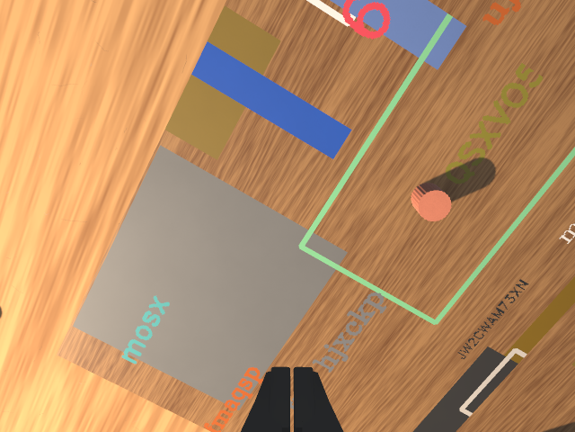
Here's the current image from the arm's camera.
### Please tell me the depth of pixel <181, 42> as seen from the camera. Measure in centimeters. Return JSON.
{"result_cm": 27.0}

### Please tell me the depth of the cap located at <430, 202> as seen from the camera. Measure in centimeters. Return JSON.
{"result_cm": 27.0}

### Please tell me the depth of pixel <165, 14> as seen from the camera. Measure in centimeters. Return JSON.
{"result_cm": 26.6}

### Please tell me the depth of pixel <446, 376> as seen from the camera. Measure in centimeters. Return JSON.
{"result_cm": 33.3}

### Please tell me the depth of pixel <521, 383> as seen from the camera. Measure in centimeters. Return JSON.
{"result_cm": 33.1}

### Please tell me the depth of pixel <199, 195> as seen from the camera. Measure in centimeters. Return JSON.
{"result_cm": 29.8}

